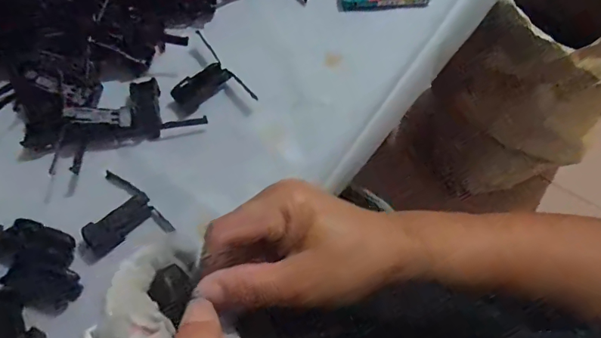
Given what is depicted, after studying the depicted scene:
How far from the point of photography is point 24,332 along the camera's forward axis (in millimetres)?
283

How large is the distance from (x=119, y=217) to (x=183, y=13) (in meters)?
0.189

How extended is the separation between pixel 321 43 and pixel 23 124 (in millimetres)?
247

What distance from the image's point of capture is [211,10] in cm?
38.6

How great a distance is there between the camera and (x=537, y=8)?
0.772 meters

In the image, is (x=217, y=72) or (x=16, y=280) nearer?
(x=16, y=280)

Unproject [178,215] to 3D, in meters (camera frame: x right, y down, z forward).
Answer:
(-0.087, 0.033, 0.314)

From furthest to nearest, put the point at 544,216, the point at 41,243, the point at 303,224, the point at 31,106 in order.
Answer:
the point at 31,106
the point at 41,243
the point at 544,216
the point at 303,224

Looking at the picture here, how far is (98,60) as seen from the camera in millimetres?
354

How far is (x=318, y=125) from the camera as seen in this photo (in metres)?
0.337

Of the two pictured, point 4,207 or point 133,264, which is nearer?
point 133,264

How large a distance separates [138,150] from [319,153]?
139mm

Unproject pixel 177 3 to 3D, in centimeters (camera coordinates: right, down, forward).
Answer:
(-10.9, -14.7, 37.8)

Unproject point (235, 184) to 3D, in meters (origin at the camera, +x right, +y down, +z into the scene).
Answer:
(-0.048, 0.011, 0.323)

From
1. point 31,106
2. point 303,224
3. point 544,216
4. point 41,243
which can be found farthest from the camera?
point 31,106

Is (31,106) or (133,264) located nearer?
(133,264)

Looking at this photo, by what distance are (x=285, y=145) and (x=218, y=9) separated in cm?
14.8

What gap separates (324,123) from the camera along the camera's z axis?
1.108ft

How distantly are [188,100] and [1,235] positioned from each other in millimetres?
157

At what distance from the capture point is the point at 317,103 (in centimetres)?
34.6

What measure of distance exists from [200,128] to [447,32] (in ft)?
0.786

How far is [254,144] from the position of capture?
1.095ft

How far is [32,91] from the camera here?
34.1 cm
